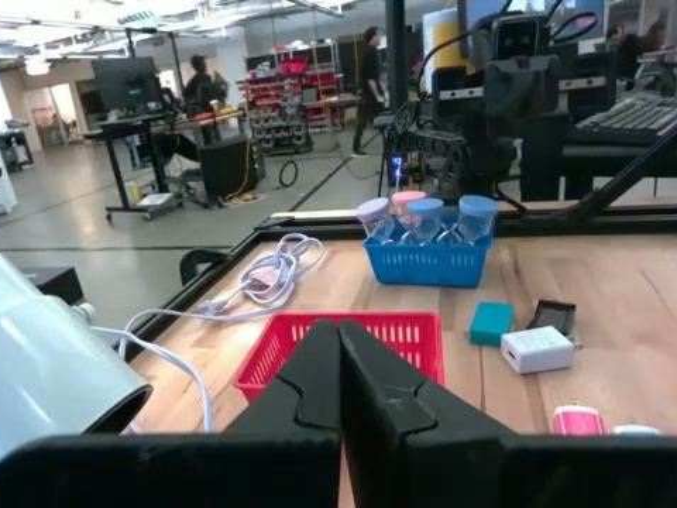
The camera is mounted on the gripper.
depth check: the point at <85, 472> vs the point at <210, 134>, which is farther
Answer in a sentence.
Of the point at <85, 472> and the point at <210, 134>, the more distant from the viewpoint is the point at <210, 134>.
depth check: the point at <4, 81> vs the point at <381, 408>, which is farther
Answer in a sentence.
Of the point at <4, 81> and the point at <381, 408>, the more distant from the viewpoint is the point at <4, 81>.
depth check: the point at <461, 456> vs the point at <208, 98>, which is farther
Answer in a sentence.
Of the point at <461, 456> and the point at <208, 98>, the more distant from the viewpoint is the point at <208, 98>.
